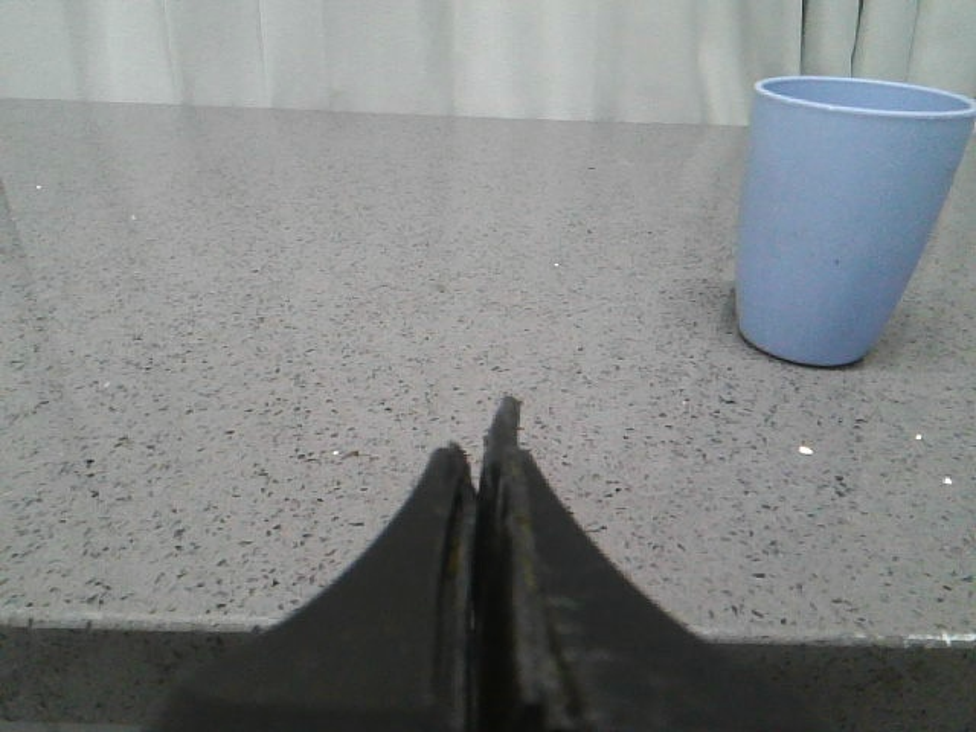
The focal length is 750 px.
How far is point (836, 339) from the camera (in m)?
0.305
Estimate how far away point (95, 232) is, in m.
0.428
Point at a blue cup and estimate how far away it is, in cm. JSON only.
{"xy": [847, 218], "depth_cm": 27.4}
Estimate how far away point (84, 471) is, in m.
0.236
